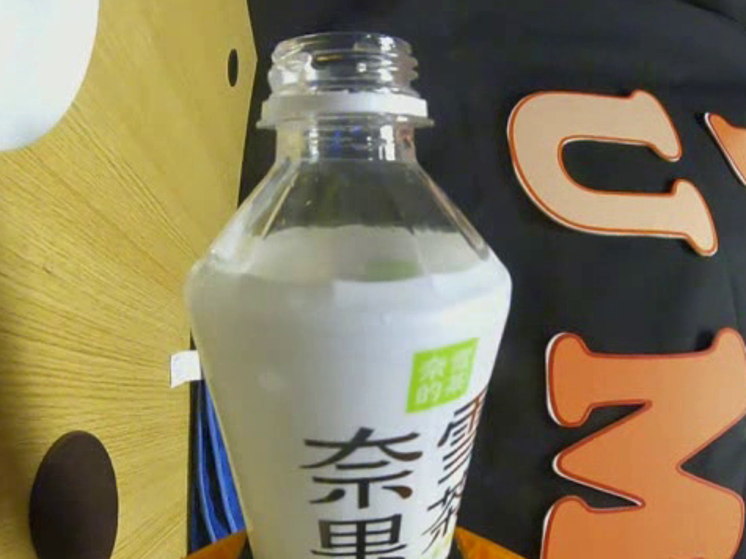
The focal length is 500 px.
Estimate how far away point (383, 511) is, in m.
0.088
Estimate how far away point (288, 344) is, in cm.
7.3
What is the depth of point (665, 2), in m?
0.683
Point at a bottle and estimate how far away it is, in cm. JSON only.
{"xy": [346, 281], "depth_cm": 7.2}
